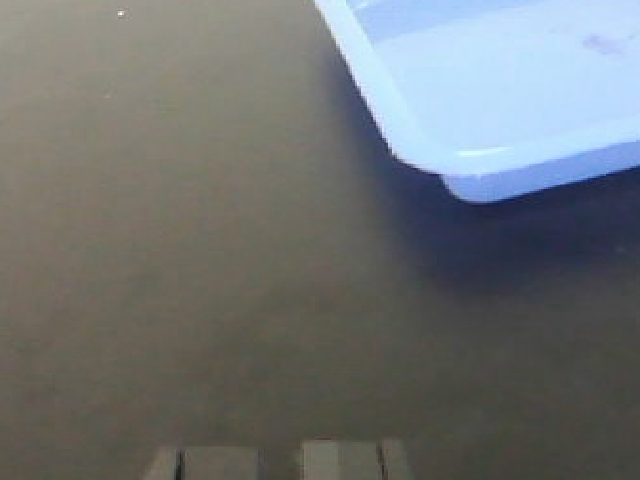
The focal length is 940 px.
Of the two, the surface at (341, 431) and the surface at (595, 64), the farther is the surface at (595, 64).
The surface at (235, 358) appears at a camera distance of 32.1 centimeters.
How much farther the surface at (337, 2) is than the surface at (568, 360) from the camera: 17.8 centimeters.
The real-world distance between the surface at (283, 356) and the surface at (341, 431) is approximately 4.1 centimeters.
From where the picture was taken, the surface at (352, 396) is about 29.8 centimeters away.
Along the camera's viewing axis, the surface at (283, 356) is 31.8 centimeters out.
